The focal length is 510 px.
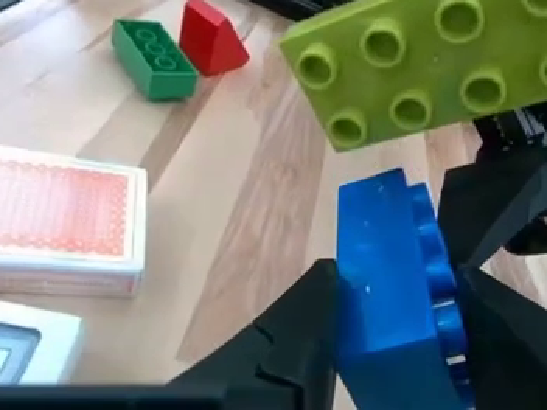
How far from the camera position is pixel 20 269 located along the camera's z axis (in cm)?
21.1

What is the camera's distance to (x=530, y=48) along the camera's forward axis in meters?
0.088

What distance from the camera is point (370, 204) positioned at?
0.416ft

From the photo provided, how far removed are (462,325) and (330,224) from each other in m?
0.220

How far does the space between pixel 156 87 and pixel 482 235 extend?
0.247m

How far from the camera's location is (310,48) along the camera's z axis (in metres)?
0.100

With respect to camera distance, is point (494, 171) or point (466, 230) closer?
point (466, 230)

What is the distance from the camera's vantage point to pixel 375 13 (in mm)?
94

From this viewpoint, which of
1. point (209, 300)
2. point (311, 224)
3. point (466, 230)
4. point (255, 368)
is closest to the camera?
point (255, 368)

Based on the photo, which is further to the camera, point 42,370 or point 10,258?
point 10,258

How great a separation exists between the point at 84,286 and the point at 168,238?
2.01 inches

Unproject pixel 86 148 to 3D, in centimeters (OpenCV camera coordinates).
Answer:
(-9.9, -3.1, 29.2)

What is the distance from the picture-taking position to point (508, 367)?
0.072m

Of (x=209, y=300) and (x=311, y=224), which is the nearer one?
(x=209, y=300)

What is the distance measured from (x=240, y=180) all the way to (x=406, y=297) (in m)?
0.224

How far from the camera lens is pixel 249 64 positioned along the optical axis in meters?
0.423

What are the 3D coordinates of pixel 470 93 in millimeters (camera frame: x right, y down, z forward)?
(40, -23, 97)

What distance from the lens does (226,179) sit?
12.23 inches

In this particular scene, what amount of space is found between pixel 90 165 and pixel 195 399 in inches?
9.33

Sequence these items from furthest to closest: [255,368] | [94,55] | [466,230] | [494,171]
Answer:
1. [94,55]
2. [494,171]
3. [466,230]
4. [255,368]

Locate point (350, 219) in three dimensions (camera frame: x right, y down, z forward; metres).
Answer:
(0.019, 0.004, 0.125)

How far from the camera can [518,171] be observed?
165 millimetres

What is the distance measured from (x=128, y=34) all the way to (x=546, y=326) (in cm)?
34.7
